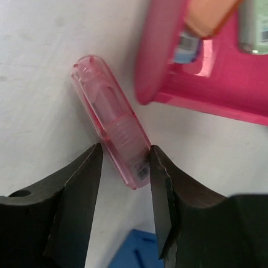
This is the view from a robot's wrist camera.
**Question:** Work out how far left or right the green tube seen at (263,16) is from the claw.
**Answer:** 8.0 centimeters right

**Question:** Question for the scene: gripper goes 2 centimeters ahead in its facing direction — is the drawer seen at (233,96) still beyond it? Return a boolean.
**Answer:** true

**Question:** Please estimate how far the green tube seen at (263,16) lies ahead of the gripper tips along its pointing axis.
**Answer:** 5.4 centimeters

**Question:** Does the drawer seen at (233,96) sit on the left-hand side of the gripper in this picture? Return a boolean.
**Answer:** false

